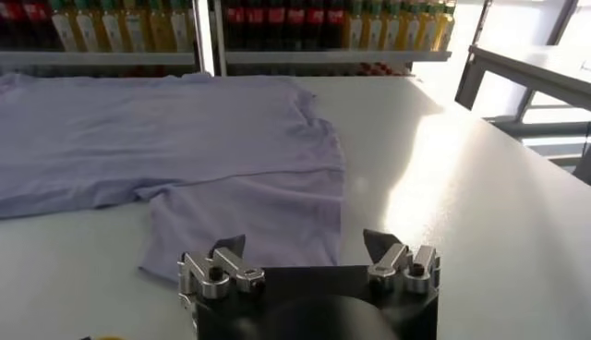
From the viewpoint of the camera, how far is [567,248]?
0.885 ft

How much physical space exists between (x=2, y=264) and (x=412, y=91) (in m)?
0.62

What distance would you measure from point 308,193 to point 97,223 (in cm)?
19.8

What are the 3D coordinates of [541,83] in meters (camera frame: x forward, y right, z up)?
(0.805, 0.644, 0.239)

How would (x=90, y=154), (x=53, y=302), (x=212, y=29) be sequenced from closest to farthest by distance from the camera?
(x=53, y=302) → (x=90, y=154) → (x=212, y=29)

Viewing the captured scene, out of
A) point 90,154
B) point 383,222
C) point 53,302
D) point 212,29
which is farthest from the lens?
point 212,29

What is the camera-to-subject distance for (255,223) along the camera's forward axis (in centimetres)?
27.8

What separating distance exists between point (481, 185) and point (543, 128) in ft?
8.63

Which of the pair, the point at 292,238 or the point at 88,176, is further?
the point at 88,176

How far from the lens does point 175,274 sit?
0.23 meters

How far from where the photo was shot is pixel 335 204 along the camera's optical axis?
30.3 cm

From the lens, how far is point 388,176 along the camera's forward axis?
13.93 inches

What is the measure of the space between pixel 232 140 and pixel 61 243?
21.4 centimetres

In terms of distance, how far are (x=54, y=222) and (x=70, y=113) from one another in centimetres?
26.1

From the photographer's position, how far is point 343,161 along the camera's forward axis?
1.220 ft

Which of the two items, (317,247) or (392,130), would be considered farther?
(392,130)

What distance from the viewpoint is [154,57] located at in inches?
41.42

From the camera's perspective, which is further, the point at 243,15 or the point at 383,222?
the point at 243,15

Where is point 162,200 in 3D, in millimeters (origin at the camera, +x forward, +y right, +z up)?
(296, -133, -26)

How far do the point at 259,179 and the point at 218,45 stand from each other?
0.87 m

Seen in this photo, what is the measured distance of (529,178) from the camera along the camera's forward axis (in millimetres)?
361

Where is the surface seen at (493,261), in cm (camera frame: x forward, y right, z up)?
(25.5, 16.3, -7.3)

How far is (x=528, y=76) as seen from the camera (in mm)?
846
